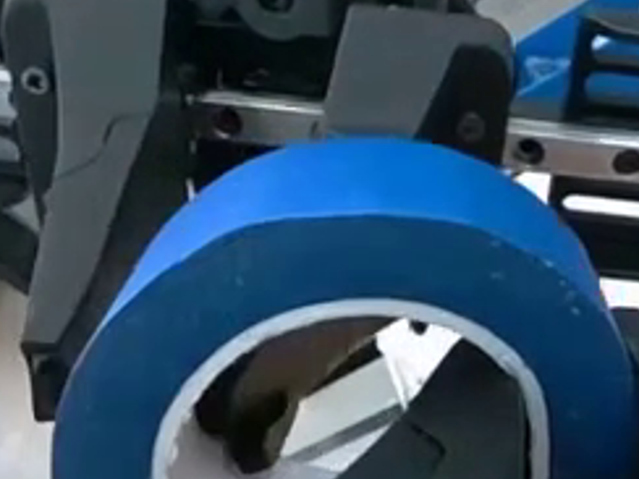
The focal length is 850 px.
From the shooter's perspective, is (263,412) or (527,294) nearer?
(527,294)

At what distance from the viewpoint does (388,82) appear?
0.490ft

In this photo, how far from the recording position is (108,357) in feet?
0.296

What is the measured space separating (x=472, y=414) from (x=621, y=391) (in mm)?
19

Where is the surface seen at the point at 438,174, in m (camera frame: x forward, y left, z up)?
(0.091, -0.013, 0.007)

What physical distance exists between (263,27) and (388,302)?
0.319 feet

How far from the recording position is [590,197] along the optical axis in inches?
6.75

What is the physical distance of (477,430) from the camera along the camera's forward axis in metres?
0.071

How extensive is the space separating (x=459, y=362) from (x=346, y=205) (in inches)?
0.78

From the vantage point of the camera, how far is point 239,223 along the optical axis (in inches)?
3.38

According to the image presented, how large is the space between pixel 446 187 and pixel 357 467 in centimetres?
3.3

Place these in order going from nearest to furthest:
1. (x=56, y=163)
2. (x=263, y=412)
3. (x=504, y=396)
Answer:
(x=504, y=396) → (x=263, y=412) → (x=56, y=163)

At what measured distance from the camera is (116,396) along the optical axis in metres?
0.092

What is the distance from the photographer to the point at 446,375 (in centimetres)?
8.5

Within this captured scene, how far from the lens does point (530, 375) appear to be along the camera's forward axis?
0.272 ft

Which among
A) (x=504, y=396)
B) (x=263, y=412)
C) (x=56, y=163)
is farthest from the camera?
(x=56, y=163)

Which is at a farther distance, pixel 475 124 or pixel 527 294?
pixel 475 124

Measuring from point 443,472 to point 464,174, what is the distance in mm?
38

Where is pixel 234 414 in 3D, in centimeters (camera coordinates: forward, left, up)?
(11.3, 1.0, -2.2)

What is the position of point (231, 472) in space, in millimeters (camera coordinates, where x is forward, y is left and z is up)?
(113, 10, -30)

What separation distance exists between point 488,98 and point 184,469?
0.090 metres

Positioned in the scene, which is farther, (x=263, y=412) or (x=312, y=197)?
(x=263, y=412)

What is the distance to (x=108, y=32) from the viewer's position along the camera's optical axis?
16.1 centimetres
